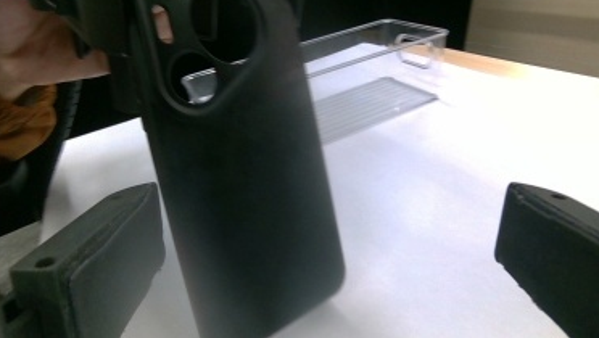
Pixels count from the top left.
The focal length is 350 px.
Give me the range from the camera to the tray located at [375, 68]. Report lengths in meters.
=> 0.33
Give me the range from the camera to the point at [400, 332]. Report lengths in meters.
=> 0.18
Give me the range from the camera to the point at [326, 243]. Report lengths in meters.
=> 0.16
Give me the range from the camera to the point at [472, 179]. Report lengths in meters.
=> 0.27
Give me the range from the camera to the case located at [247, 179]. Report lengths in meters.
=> 0.13
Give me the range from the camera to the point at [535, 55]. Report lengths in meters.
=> 1.39
